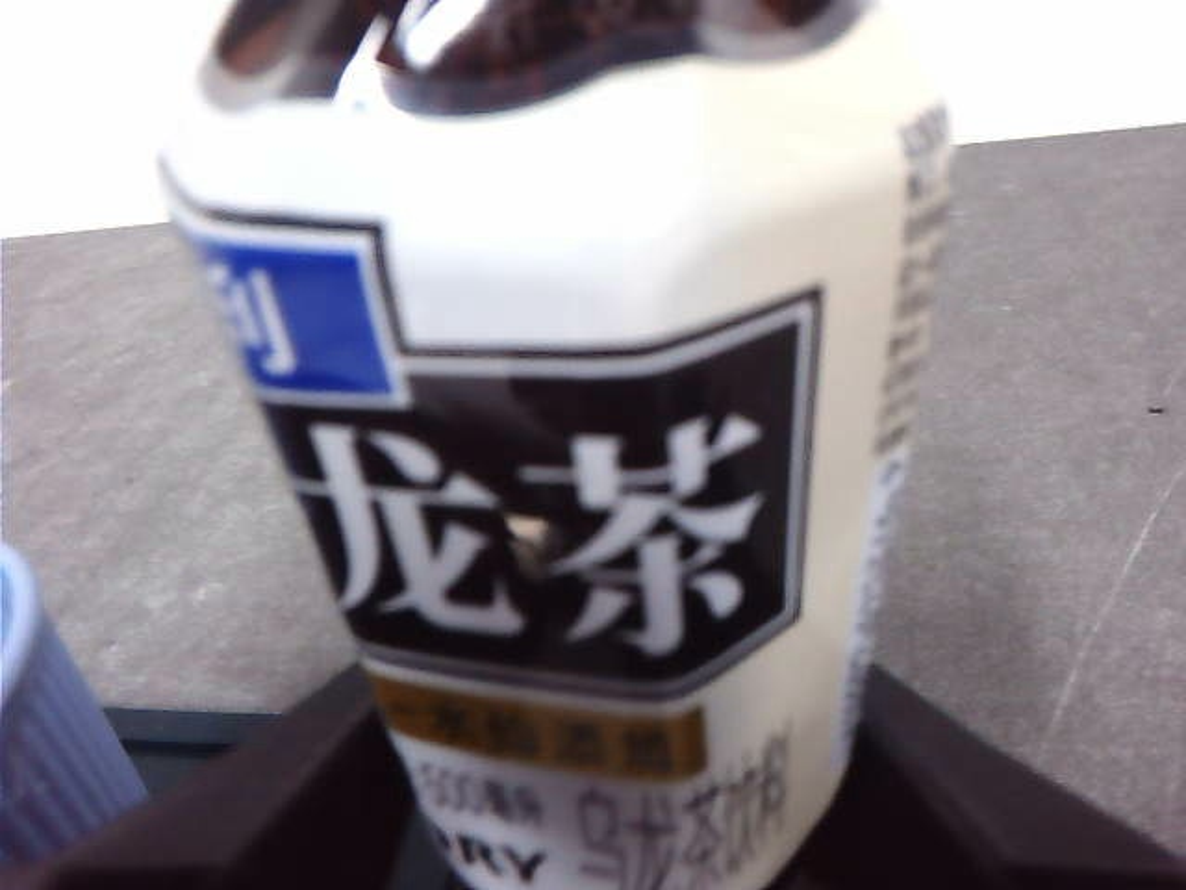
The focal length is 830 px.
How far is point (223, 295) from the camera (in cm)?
5.5
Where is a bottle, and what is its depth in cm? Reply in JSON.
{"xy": [569, 277], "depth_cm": 4.7}
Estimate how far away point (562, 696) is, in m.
0.07
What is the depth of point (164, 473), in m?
0.34
